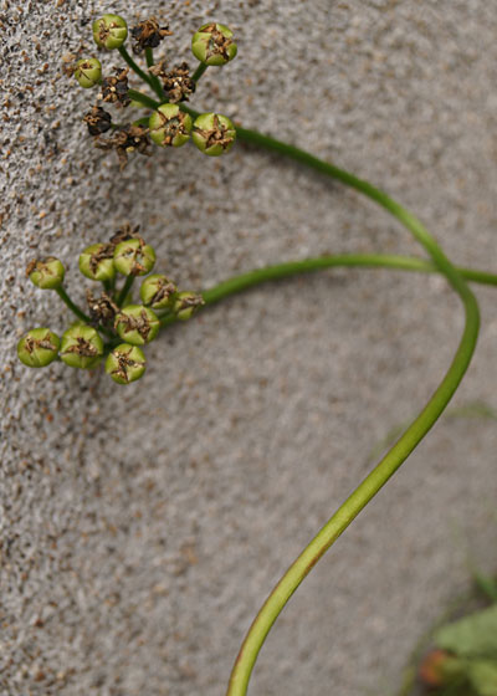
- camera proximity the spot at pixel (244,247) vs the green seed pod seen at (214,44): green seed pod seen at (214,44)
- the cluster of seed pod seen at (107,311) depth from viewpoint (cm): 15.2
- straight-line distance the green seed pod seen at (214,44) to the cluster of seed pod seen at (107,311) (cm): 3.8
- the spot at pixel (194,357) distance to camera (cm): 18.8
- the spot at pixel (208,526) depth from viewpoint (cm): 19.6
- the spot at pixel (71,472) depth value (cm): 17.7
